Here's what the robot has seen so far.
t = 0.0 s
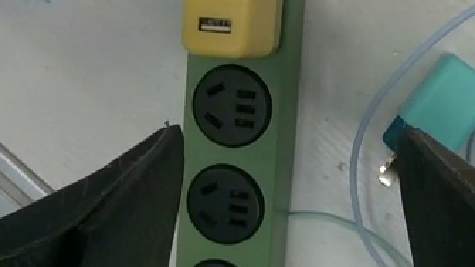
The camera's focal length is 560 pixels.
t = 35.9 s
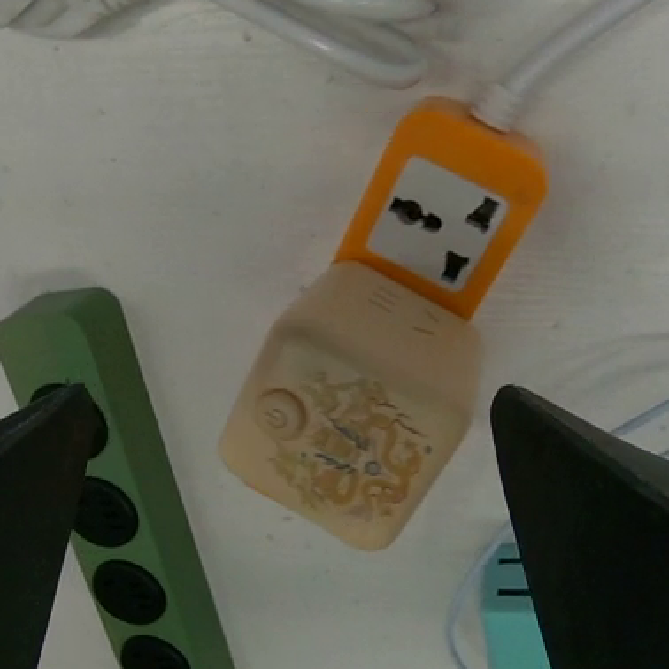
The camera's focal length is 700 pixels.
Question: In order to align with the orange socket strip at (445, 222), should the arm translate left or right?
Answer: Right

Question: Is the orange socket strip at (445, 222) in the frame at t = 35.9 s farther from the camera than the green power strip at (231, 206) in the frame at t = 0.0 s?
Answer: No

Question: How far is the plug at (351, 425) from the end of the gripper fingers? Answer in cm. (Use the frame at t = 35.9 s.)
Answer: 3.5 cm

